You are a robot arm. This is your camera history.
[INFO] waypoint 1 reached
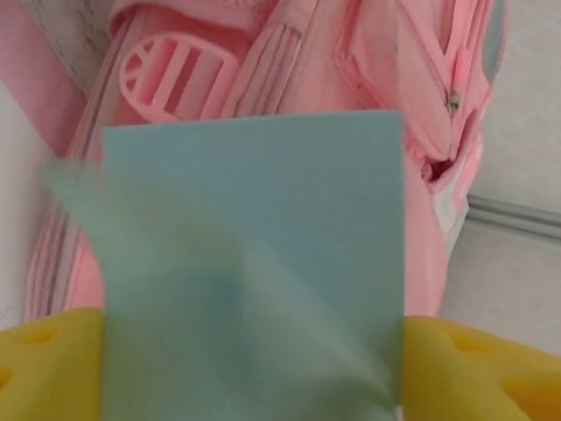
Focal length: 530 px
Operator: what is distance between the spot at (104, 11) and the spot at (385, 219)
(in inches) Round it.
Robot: 7 inches.
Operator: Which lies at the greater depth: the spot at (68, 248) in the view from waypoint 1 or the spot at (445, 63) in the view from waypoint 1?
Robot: The spot at (445, 63) in the view from waypoint 1.
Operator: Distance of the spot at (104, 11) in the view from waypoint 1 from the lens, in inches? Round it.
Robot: 9 inches.
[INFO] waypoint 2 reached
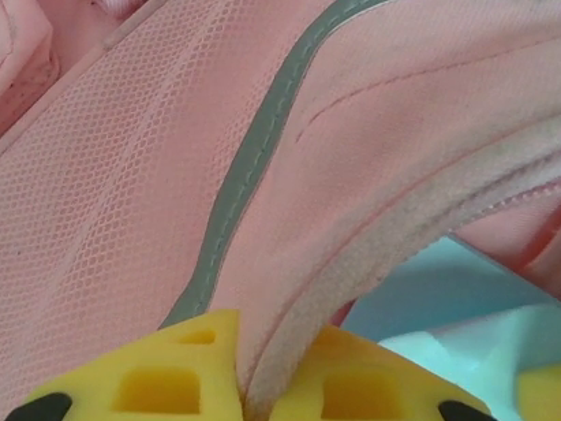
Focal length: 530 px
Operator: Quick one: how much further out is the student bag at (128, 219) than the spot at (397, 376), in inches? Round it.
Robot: 3 inches.
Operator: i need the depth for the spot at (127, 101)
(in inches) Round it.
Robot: 6 inches.
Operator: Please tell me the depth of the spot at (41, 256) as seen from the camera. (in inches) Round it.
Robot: 6 inches.
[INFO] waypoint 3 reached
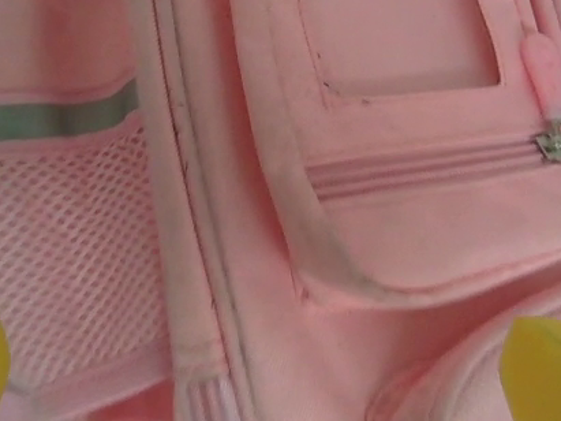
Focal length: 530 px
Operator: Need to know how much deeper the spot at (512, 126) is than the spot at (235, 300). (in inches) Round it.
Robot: 1 inch.
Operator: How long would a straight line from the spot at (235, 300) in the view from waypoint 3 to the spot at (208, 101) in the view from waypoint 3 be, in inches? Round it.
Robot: 2 inches.
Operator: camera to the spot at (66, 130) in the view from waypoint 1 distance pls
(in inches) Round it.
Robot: 9 inches.
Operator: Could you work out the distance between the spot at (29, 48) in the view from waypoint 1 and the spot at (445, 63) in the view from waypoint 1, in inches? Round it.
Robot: 8 inches.
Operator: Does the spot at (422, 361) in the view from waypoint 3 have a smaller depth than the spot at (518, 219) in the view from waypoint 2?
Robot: Yes.
